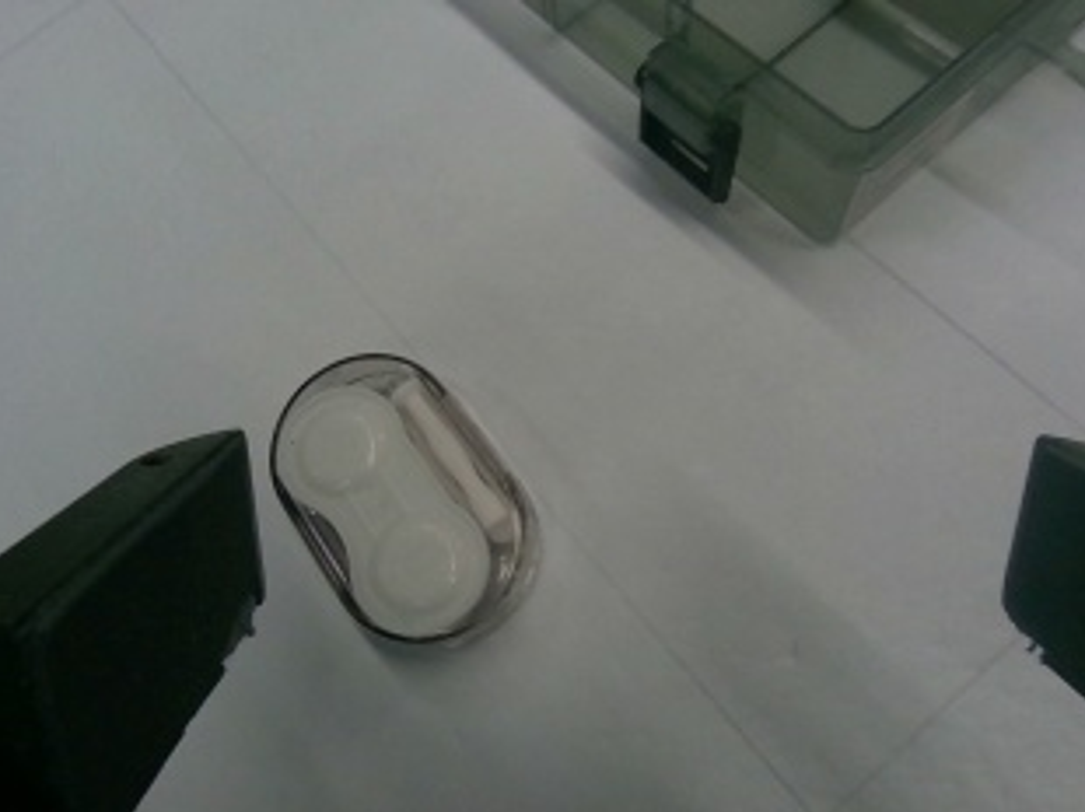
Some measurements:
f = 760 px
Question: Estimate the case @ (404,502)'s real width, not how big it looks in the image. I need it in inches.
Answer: 1.6 in

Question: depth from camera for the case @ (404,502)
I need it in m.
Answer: 0.152 m

